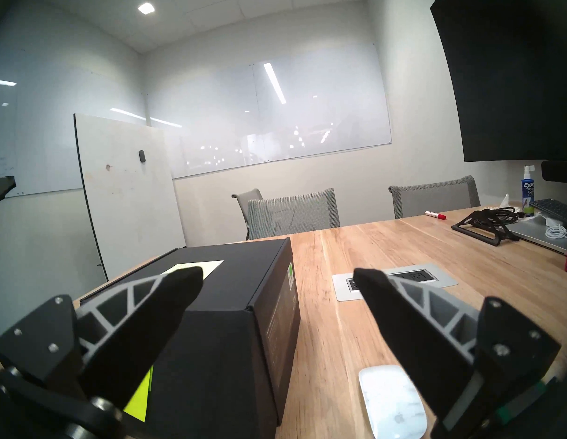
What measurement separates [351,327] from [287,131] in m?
2.597

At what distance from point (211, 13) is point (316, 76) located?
1.436m

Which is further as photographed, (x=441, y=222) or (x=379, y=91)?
(x=379, y=91)

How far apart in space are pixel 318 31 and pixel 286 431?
10.787 feet

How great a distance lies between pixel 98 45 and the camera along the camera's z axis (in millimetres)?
1860

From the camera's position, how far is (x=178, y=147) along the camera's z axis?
111.01 inches

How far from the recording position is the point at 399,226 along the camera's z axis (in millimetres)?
893

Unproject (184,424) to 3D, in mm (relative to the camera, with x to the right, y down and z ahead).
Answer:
(-89, 188, 173)

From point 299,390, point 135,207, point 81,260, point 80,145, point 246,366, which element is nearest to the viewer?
point 246,366

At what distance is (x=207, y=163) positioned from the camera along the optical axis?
2.829m

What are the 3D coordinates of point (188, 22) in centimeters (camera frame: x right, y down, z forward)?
(-112.7, -235.3, 225.5)

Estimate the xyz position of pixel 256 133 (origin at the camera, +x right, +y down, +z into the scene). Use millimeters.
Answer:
(-326, -1054, 2692)

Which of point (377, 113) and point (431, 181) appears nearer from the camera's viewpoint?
point (431, 181)

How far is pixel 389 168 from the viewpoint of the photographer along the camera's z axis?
2.594 meters

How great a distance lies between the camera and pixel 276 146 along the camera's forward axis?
270.3cm

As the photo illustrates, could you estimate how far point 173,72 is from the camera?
2.636 metres

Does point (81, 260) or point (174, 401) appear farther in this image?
point (81, 260)

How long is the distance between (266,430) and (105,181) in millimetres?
2289

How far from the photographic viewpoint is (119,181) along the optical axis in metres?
1.939

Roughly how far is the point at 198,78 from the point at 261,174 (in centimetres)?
146.1

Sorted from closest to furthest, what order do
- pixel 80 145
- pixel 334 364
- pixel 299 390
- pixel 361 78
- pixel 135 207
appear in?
pixel 299 390 → pixel 334 364 → pixel 80 145 → pixel 135 207 → pixel 361 78

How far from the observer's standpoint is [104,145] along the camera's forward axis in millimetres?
1776

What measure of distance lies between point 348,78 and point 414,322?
9.819 feet
